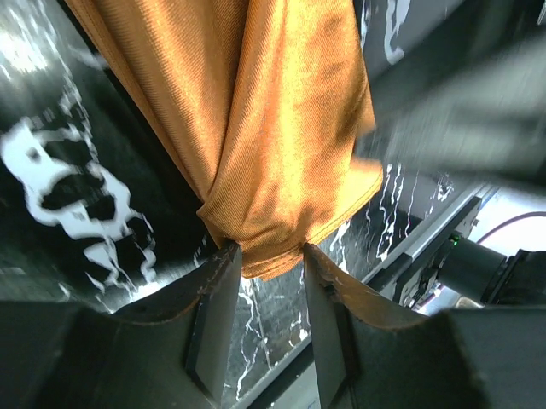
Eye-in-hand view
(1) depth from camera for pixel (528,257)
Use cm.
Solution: Around 34.4 cm.
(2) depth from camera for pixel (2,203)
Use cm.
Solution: Around 8.5 cm.
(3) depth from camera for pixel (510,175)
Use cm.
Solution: Around 12.0 cm.
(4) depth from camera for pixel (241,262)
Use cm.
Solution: Around 14.8 cm.
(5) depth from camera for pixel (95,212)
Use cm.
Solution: Around 10.2 cm.
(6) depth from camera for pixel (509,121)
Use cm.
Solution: Around 11.1 cm.
